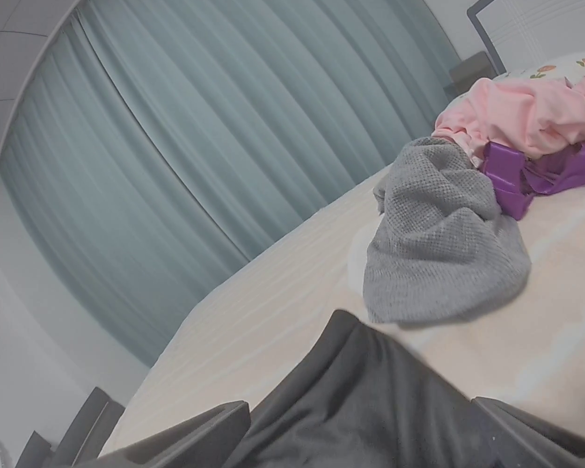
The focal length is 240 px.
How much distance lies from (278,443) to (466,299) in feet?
0.56

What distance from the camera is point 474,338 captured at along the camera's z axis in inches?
4.66

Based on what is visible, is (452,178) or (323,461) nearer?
(323,461)

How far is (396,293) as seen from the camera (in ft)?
0.56

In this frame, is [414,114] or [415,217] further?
[414,114]

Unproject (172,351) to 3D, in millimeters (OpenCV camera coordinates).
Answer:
(-456, 400, 806)

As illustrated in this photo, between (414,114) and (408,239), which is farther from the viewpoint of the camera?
(414,114)

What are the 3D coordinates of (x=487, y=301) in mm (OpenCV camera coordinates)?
(125, 40, 120)

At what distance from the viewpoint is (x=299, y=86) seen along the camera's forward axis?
1230mm

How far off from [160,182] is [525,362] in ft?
5.77

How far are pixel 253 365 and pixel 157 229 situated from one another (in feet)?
5.16

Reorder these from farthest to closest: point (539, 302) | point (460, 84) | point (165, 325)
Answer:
point (165, 325) → point (460, 84) → point (539, 302)

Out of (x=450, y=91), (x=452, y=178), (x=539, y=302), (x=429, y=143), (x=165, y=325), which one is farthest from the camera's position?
(x=165, y=325)

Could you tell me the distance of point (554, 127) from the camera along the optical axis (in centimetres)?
13.8

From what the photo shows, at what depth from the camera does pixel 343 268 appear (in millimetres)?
360

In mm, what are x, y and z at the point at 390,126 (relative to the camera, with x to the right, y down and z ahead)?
(497, -606, 1227)

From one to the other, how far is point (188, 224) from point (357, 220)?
128.0 cm

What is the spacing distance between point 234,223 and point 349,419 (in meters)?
1.42

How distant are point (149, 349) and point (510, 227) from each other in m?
2.64

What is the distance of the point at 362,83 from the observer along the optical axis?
1.19 metres

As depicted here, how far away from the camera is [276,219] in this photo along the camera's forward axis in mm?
1435

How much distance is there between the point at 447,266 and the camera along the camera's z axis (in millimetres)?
151

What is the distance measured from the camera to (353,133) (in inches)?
49.53
